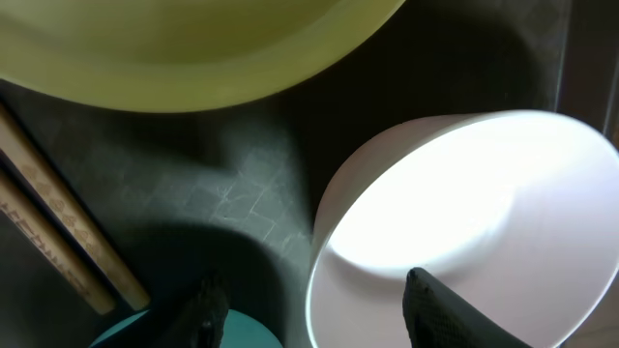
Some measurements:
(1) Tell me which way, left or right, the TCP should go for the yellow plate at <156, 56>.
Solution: Left, I think.
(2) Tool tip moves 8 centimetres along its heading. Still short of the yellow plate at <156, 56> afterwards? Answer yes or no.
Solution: no
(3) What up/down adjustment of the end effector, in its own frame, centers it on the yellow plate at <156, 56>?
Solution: Move the gripper 6.2 centimetres up.
